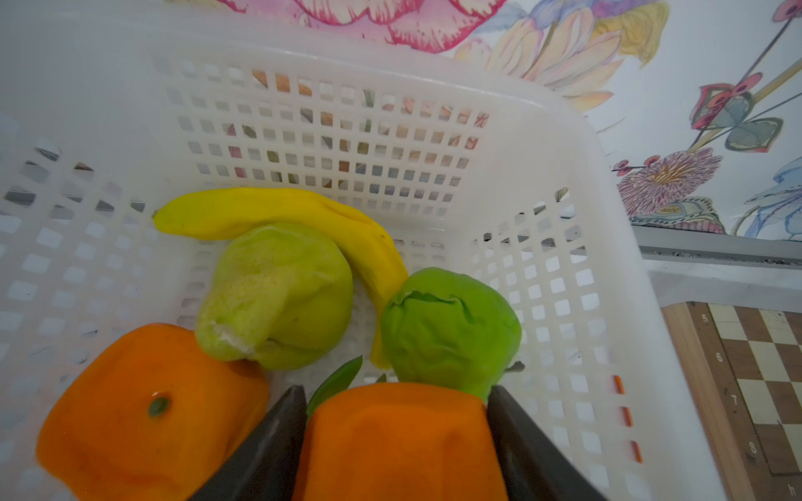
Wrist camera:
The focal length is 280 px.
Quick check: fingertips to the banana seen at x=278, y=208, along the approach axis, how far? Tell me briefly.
Approximately 9 cm.
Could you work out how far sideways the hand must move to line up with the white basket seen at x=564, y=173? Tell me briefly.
From here, 9 cm right.
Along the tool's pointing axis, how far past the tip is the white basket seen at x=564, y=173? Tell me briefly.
Around 8 cm forward.
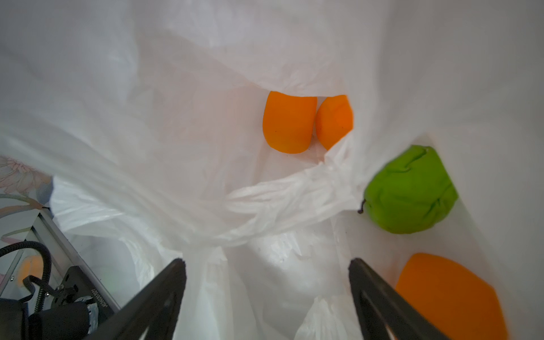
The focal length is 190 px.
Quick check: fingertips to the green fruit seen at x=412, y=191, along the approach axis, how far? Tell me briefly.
Approximately 5 cm.
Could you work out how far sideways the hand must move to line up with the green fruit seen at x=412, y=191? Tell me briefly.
From here, 11 cm right.
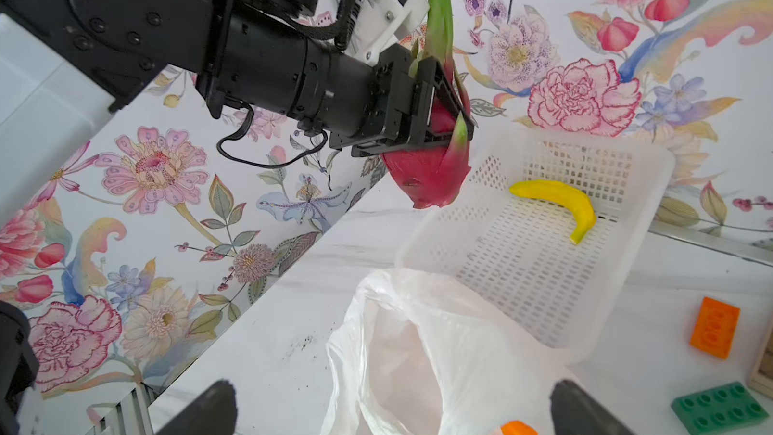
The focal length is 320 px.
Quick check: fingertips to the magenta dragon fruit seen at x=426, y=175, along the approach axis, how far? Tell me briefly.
Approximately 22 cm.
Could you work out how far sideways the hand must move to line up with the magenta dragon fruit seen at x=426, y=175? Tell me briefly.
From here, 4 cm right.
